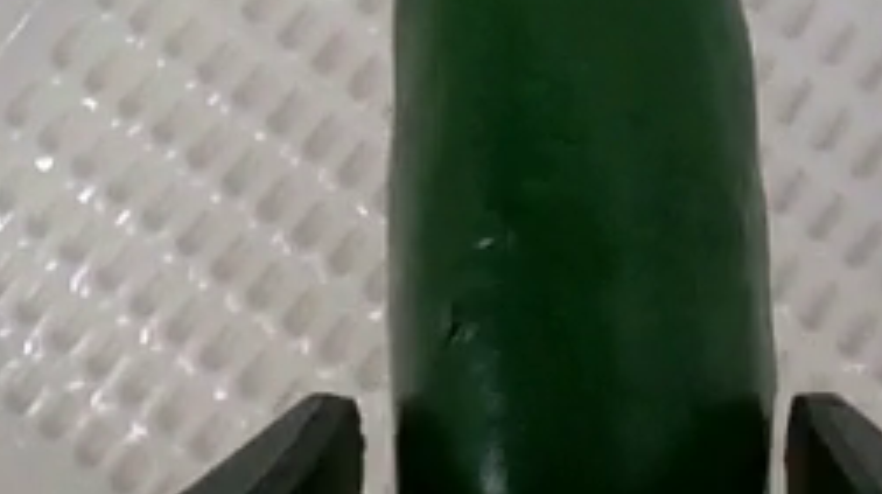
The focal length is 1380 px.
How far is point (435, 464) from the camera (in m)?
0.121
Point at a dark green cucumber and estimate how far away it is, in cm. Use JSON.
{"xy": [579, 225], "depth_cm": 12.0}
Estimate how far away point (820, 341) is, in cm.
27.7
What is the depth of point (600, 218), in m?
0.121
